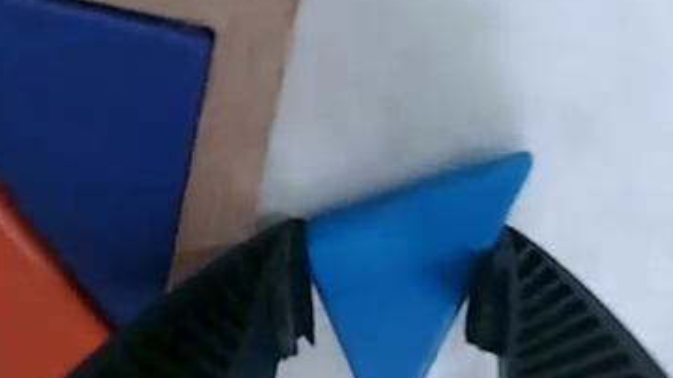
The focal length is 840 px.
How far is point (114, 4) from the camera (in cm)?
9.7
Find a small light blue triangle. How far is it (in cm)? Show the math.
Pixel: (404, 262)
Edge pixels: (307, 221), (462, 301)
Size in pixels = √((462 − 307)² + (301 − 221)²) = 174 px
Actual size ≈ 2.4 cm
Distance from the camera = focal length × actual size / size in pixels = 840 × 2.4 / 174 = 11.6 cm
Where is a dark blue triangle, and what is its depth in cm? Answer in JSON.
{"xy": [51, 94], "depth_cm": 10.1}
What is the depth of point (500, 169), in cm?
10.9
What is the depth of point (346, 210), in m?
0.114
